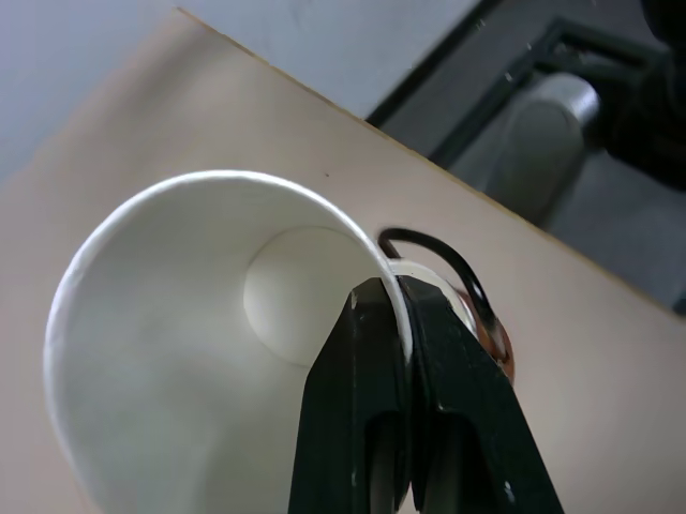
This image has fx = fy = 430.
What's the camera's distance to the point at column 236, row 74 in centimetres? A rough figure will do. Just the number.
44

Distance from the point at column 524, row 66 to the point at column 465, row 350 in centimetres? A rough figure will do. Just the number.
113

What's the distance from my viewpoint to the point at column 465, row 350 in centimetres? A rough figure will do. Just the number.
7

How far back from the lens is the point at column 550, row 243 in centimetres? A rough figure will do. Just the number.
28

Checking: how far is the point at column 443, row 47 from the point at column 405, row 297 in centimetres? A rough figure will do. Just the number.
118

